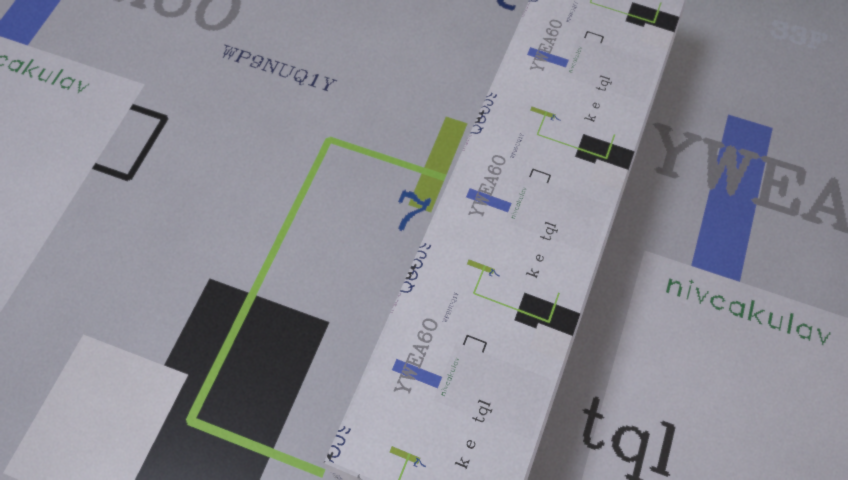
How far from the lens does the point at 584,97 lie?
21.7cm

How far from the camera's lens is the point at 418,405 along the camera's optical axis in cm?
18.0

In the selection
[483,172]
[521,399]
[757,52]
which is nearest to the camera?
[521,399]

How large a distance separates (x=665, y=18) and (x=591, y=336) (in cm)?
9.8

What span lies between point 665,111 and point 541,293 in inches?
4.23

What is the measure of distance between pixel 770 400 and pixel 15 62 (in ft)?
0.898

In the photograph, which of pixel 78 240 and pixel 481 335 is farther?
pixel 78 240

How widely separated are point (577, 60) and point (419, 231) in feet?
0.234

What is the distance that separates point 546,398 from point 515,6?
16.1cm

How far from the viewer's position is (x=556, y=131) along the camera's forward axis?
0.212 metres

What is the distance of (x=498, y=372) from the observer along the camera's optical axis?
0.603 ft

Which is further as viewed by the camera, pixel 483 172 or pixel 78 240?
pixel 78 240

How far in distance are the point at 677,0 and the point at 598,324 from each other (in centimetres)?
10.2

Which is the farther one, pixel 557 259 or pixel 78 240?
pixel 78 240

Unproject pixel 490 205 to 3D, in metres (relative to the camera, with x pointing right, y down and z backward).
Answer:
(0.018, -0.009, -0.202)

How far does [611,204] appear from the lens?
203 millimetres

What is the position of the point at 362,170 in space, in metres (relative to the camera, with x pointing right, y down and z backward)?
(-0.020, -0.023, -0.253)

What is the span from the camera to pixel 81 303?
233 millimetres

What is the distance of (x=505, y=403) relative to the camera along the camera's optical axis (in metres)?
0.181

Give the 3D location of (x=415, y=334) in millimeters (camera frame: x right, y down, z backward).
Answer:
(-2, 23, -188)

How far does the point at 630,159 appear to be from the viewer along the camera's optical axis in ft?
0.685

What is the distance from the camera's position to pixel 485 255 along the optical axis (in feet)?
0.645

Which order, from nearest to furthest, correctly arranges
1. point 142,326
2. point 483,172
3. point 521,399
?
1. point 521,399
2. point 483,172
3. point 142,326
